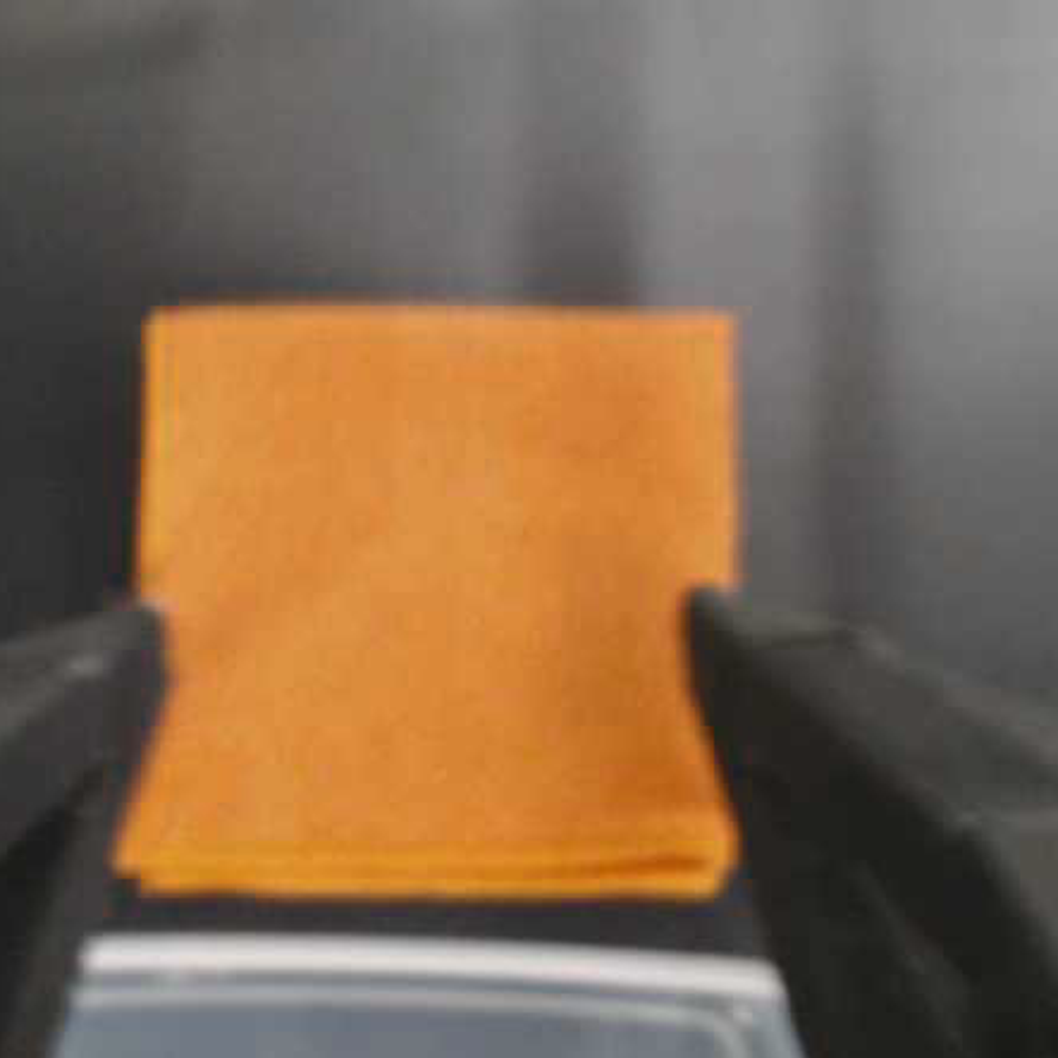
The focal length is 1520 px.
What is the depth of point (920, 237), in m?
0.421
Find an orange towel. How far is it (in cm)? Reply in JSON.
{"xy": [428, 524], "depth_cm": 38.9}
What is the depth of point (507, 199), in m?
0.423
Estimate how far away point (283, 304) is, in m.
0.416
